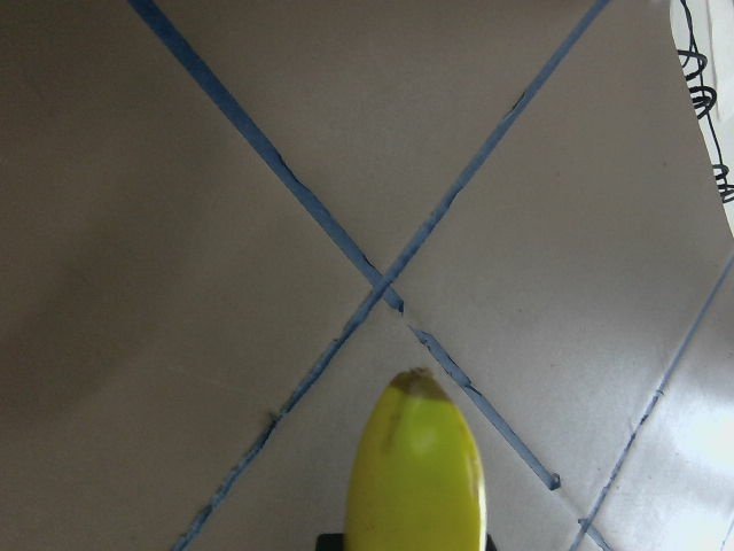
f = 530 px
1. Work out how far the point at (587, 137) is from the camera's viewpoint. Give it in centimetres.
around 46.4 cm
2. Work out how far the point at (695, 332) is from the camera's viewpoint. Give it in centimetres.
around 64.4 cm
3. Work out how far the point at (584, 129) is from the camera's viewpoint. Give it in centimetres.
around 45.9 cm
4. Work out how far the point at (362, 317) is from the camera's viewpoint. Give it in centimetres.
around 35.5 cm
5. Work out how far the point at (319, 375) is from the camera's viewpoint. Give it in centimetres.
around 34.3 cm
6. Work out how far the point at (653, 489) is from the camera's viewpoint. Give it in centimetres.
around 64.3 cm
